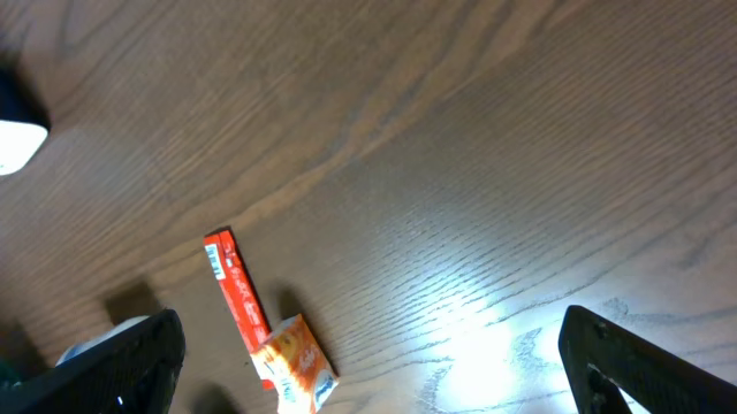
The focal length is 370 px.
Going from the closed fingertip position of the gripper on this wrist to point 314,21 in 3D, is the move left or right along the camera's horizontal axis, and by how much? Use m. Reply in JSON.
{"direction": "left", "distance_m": 0.037}

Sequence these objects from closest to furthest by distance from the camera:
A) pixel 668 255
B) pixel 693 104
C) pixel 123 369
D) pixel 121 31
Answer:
1. pixel 123 369
2. pixel 693 104
3. pixel 668 255
4. pixel 121 31

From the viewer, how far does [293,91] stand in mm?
292

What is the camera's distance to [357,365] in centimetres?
33.2

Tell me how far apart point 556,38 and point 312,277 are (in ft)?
0.83

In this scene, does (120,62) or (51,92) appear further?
(51,92)

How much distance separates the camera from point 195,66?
31.2 cm

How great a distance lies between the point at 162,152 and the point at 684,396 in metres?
0.38

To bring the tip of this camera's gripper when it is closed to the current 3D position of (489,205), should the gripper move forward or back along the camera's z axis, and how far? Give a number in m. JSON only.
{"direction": "forward", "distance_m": 0.173}

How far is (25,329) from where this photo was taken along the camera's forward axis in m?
0.46

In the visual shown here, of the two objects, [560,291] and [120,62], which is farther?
[120,62]

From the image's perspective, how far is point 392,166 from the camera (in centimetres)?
28.2

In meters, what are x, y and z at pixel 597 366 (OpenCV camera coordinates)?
(0.050, 0.035, 0.080)

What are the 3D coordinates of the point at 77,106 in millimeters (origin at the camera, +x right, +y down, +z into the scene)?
(-279, -96, 359)

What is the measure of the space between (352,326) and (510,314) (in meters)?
0.13

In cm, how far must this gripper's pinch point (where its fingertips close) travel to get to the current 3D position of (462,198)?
19.6

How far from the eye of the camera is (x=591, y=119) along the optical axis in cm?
23.8

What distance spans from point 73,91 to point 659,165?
491 millimetres

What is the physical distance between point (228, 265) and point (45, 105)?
253mm

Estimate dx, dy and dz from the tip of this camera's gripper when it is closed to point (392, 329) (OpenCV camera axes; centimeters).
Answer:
(2.3, 7.0, 21.9)

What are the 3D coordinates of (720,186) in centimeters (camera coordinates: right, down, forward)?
(21.7, -1.1, 22.7)

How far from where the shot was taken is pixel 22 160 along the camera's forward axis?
0.39m

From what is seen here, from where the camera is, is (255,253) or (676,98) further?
(255,253)

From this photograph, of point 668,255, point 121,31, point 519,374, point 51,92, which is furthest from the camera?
point 51,92

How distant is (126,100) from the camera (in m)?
0.34

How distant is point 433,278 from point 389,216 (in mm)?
60

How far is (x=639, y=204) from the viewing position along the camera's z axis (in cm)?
24.1
